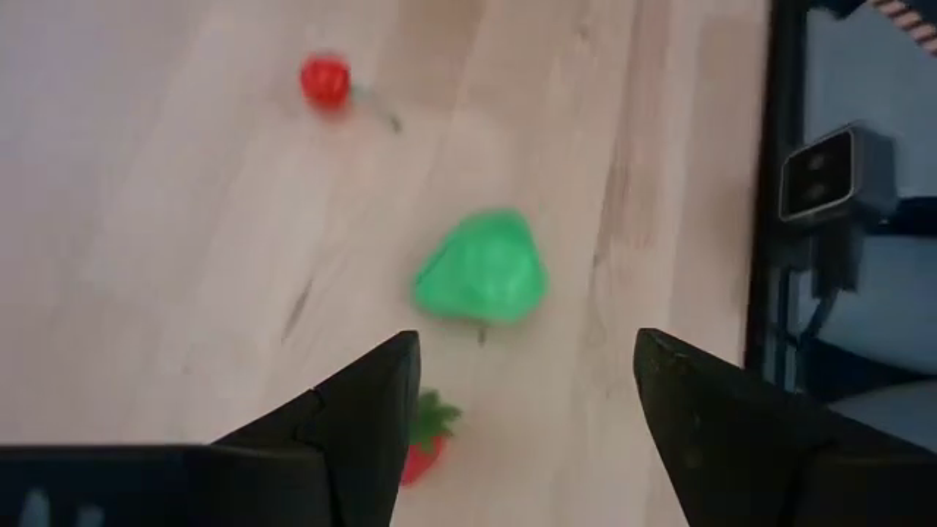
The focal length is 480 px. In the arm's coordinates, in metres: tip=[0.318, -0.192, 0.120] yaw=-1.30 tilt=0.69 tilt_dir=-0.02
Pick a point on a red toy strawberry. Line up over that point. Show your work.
Red toy strawberry: pixel (431, 432)
Where the gripper would land: (436, 385)
Gap right in the image ≈ -0.003 m
Gap up in the image ≈ -0.021 m
Image right, in the arm's axes = (cos(yaw), sin(yaw)) = (cos(-1.30), sin(-1.30)) = (0.267, -0.964)
Image up, in the arm's axes = (-sin(yaw), cos(yaw)) = (0.964, 0.267)
Move = gap right * image right + gap up * image up = -0.003 * (0.267, -0.964) + (-0.021) * (0.964, 0.267) = (-0.021, -0.003) m
New position = tip + move = (0.318, -0.192) + (-0.021, -0.003) = (0.297, -0.195) m
Length of the move = sqrt((-0.021)^2 + (-0.003)^2) = 0.021 m
Lined up already (within 0.02 m)? 0.021 >= 0.02, so no
